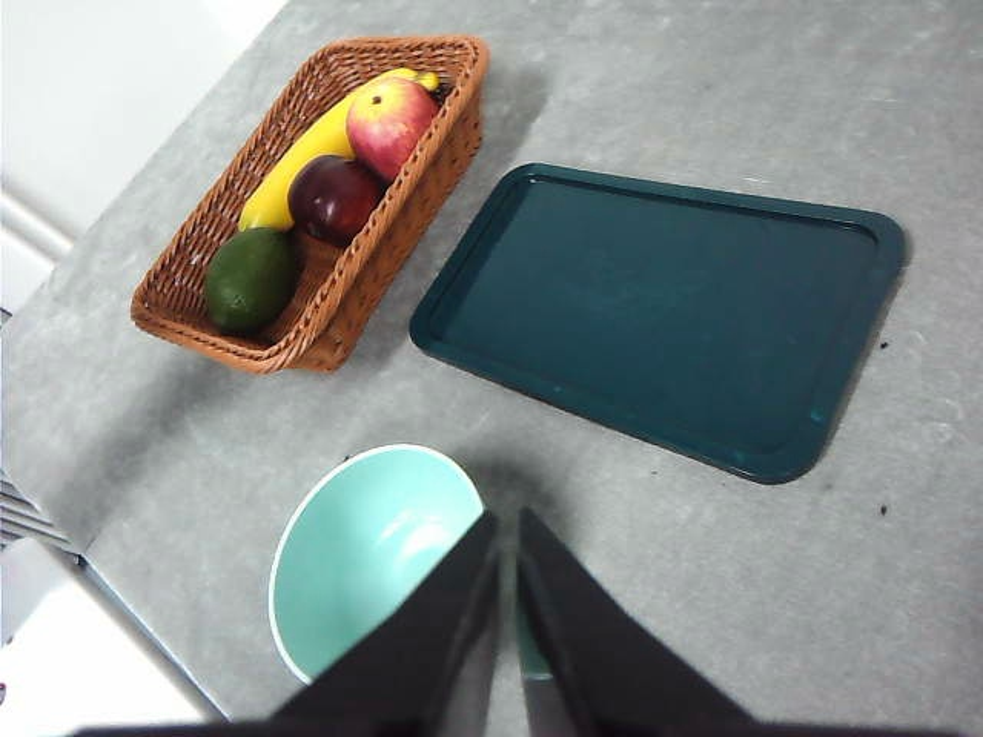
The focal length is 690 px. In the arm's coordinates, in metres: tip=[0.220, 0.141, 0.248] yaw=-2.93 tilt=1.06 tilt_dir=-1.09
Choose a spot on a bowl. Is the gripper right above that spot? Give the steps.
Bowl: at (377, 522)
Going straight down, the gripper lands at: (734, 729)
Gap right in the picture ~ -0.170 m
Gap up in the picture ~ 0.109 m
Picture right, in the arm's axes = (cos(yaw), sin(yaw)) = (cos(-2.93), sin(-2.93)) = (-0.978, -0.210)
Picture up, in the arm's axes = (-sin(yaw), cos(yaw)) = (0.210, -0.978)
Move = gap right * picture right + gap up * picture up = -0.170 * (-0.978, -0.210) + 0.109 * (0.210, -0.978) = (0.189, -0.071) m
Target = tip + move = (0.220, 0.141) + (0.189, -0.071) = (0.409, 0.070) m
Length of the move = sqrt(0.189**2 + (-0.071)**2) = 0.202 m
Lined up (within 0.02 m)? 0.202 >= 0.02, so no
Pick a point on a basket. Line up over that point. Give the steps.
Basket: at (343, 284)
Going straight down, the gripper lands at: (734, 729)
Gap right in the picture ~ -0.182 m
Gap up in the picture ~ 0.252 m
Picture right, in the arm's axes = (cos(yaw), sin(yaw)) = (cos(-2.93), sin(-2.93)) = (-0.978, -0.210)
Picture up, in the arm's axes = (-sin(yaw), cos(yaw)) = (0.210, -0.978)
Move = gap right * picture right + gap up * picture up = -0.182 * (-0.978, -0.210) + 0.252 * (0.210, -0.978) = (0.231, -0.208) m
Target = tip + move = (0.220, 0.141) + (0.231, -0.208) = (0.451, -0.067) m
Length of the move = sqrt(0.231**2 + (-0.208)**2) = 0.311 m
Lined up before the move (within 0.02 m)? 0.311 >= 0.02, so no
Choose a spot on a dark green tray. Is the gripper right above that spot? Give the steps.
Dark green tray: at (698, 321)
Going straight down, the gripper lands at: (734, 729)
Gap right in the picture ~ 0.021 m, ignoring height (the point only appears left of the landing spot because of the viewpoint)
Gap up in the picture ~ 0.201 m
Picture right, in the arm's axes = (cos(yaw), sin(yaw)) = (cos(-2.93), sin(-2.93)) = (-0.978, -0.210)
Picture up, in the arm's axes = (-sin(yaw), cos(yaw)) = (0.210, -0.978)
Move = gap right * picture right + gap up * picture up = 0.021 * (-0.978, -0.210) + 0.201 * (0.210, -0.978) = (0.022, -0.201) m
Target = tip + move = (0.220, 0.141) + (0.022, -0.201) = (0.242, -0.060) m
Length of the move = sqrt(0.022**2 + (-0.201)**2) = 0.202 m
Lined up (within 0.02 m)? 0.202 >= 0.02, so no
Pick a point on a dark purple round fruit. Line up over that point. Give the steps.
Dark purple round fruit: at (332, 198)
Going straight down, the gripper lands at: (734, 729)
Gap right in the picture ~ -0.201 m
Gap up in the picture ~ 0.336 m
Picture right, in the arm's axes = (cos(yaw), sin(yaw)) = (cos(-2.93), sin(-2.93)) = (-0.978, -0.210)
Picture up, in the arm's axes = (-sin(yaw), cos(yaw)) = (0.210, -0.978)
Move = gap right * picture right + gap up * picture up = -0.201 * (-0.978, -0.210) + 0.336 * (0.210, -0.978) = (0.267, -0.286) m
Target = tip + move = (0.220, 0.141) + (0.267, -0.286) = (0.487, -0.145) m
Length of the move = sqrt(0.267**2 + (-0.286)**2) = 0.391 m
Lined up before the move (within 0.02 m)? 0.391 >= 0.02, so no
